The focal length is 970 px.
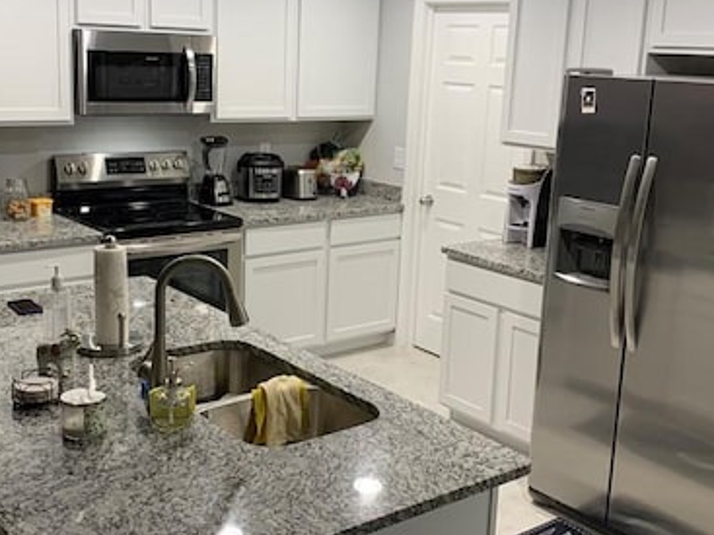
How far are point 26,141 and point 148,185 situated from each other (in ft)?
2.25

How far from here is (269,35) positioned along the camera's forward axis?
510 cm

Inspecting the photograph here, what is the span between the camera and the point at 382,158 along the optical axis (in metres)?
5.67

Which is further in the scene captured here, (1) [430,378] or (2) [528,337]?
(1) [430,378]

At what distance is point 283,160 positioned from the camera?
18.6ft

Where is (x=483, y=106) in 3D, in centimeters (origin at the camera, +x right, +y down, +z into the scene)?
(67, -86, 514)

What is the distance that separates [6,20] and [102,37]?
17.3 inches

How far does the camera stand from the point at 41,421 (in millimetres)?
2201

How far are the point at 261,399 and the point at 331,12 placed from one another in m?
3.38

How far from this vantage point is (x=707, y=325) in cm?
318

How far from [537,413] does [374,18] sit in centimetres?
269

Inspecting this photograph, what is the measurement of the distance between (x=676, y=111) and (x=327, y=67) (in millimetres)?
2601

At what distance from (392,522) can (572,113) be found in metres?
2.09

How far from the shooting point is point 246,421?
249cm

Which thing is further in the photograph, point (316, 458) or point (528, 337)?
point (528, 337)

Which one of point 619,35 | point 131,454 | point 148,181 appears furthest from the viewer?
point 148,181

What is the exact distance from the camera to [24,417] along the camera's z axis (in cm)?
222

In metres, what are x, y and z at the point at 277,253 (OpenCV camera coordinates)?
(-0.42, -0.07, 5.04)

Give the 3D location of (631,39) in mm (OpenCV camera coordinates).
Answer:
(1081, -898, 3832)

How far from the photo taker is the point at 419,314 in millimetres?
5672

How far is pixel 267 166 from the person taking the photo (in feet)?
17.5

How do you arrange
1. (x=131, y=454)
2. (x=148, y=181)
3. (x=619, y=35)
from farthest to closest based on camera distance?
1. (x=148, y=181)
2. (x=619, y=35)
3. (x=131, y=454)

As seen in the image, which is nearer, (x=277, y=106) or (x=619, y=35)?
(x=619, y=35)
